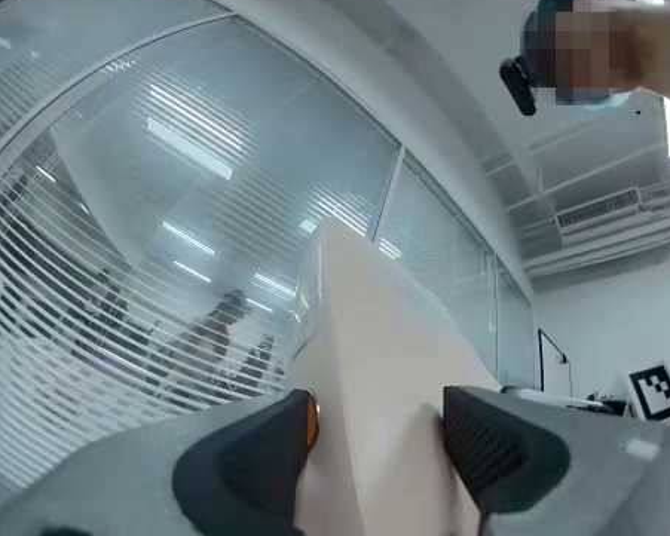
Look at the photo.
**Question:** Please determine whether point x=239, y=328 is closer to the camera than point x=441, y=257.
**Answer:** Yes

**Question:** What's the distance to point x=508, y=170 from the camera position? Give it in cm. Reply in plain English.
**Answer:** 182.2 centimeters or so.

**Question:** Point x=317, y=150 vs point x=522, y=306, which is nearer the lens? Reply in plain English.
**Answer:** Point x=317, y=150 is nearer the lens.

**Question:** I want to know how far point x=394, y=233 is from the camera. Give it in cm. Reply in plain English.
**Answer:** Point x=394, y=233 sits about 87.0 centimeters away.

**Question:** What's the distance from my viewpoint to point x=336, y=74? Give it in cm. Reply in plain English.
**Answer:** About 93.4 centimeters from the camera.

